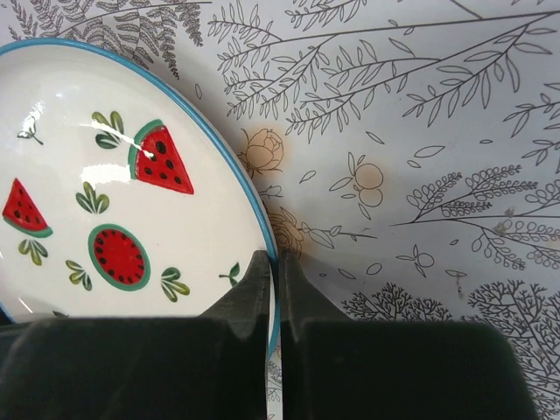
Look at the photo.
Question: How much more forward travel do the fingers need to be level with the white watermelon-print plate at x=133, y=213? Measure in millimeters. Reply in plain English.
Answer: The forward distance from the fingertips along the gripper's pointing direction to the white watermelon-print plate is 29 millimeters.

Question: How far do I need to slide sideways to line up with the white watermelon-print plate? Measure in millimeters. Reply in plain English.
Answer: The side offset from the fingertips to the white watermelon-print plate works out to 73 millimeters to the left.

